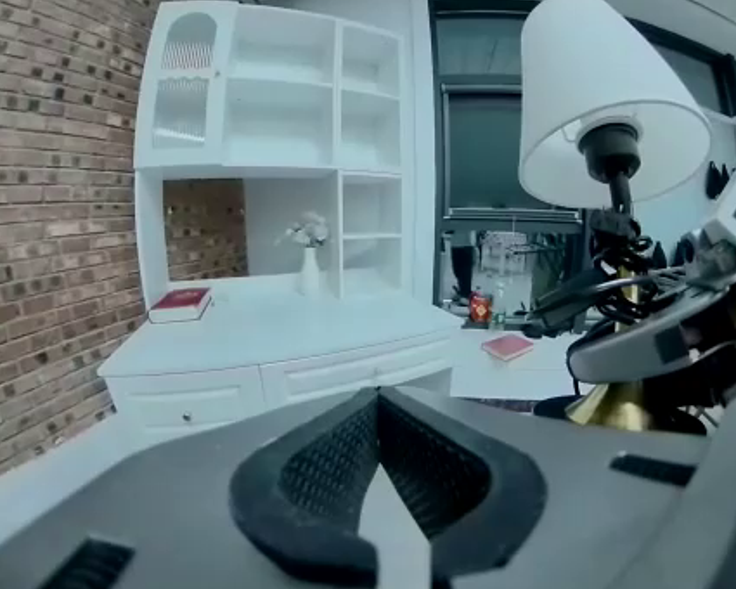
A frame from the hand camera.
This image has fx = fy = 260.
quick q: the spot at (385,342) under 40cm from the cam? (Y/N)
N
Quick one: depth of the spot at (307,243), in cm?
99.9
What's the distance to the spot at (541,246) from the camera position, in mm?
1427
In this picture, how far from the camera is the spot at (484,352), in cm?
136.0
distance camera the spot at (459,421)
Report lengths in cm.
8.2
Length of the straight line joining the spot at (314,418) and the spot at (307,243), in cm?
96.9
